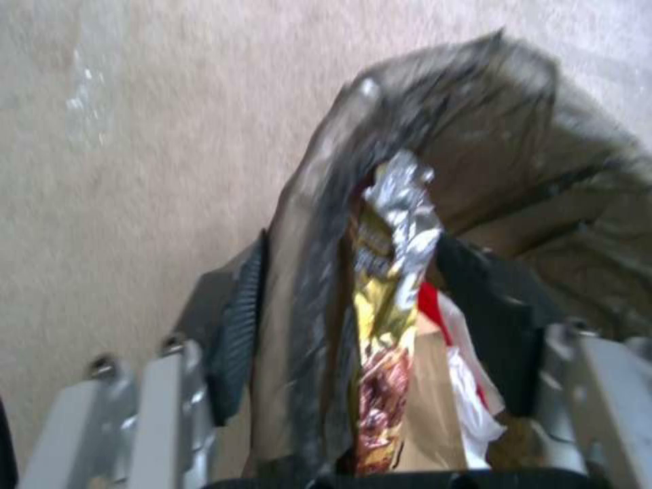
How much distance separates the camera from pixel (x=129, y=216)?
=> Close to 13.2 in.
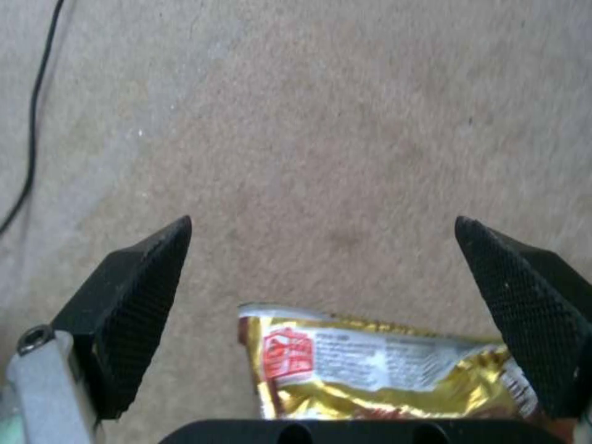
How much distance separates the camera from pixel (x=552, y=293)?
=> Close to 3.1 in.
